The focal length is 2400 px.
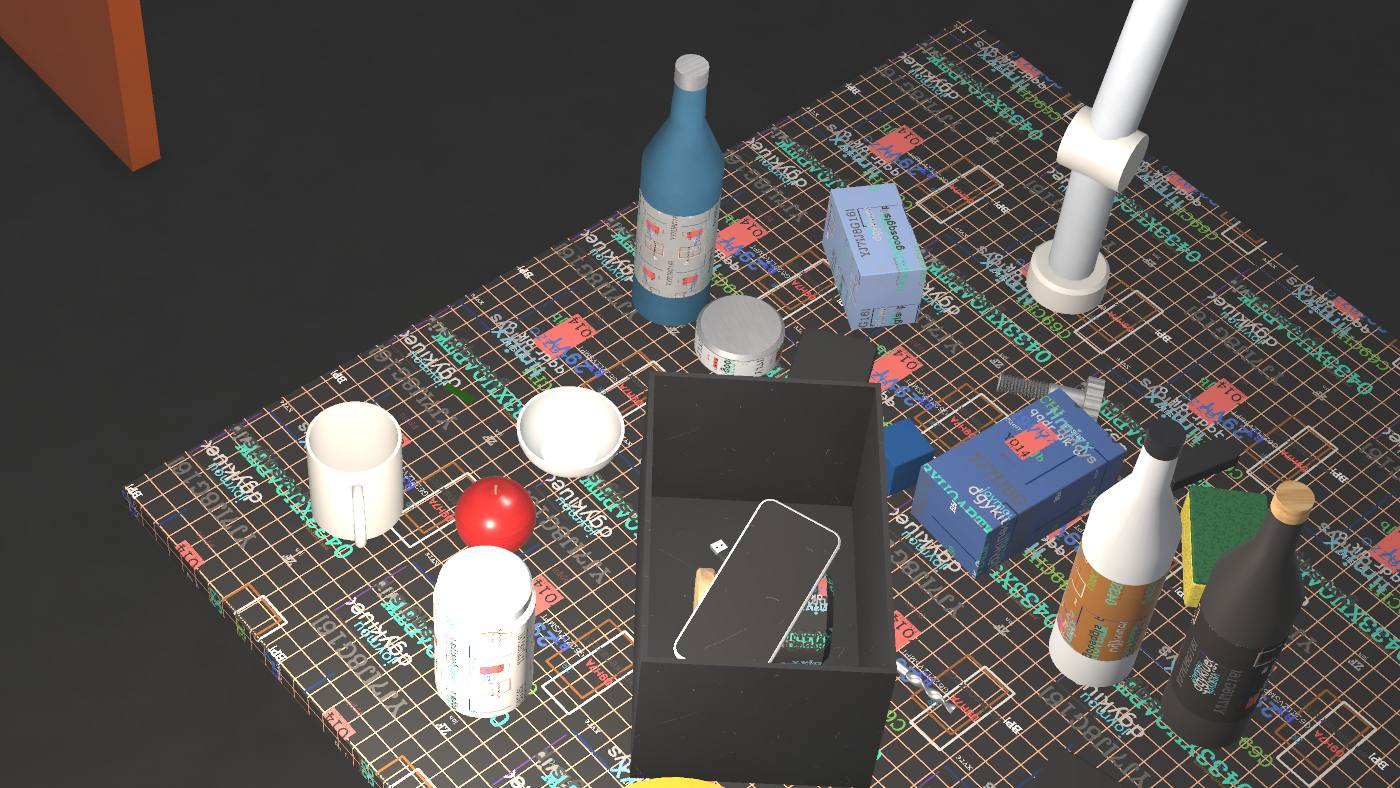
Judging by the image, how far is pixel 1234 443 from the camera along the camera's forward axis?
2.279 metres

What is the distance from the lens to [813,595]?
202.2cm

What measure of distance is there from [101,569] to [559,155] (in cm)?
90.7

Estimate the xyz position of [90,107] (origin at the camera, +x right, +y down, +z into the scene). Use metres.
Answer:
(-0.833, -0.392, 3.284)

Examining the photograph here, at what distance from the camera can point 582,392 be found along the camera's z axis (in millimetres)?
2216

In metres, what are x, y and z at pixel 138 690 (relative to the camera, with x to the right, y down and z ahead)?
(-0.641, 0.339, 2.744)

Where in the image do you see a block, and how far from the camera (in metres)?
[1203,462], 2.241 metres

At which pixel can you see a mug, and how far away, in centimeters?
(355, 449), 215.8 centimeters

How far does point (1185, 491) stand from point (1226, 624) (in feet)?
1.052

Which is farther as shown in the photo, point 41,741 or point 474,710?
point 41,741

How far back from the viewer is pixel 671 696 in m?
1.899

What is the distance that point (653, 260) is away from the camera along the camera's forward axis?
7.425 feet

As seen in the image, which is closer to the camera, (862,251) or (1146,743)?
(1146,743)

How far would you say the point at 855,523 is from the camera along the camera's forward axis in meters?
2.158

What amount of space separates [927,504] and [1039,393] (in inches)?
7.23

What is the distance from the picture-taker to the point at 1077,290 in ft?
7.700

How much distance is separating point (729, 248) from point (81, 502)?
97.3cm

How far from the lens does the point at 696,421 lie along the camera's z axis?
2.102 metres

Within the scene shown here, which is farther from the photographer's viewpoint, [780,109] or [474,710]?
[780,109]
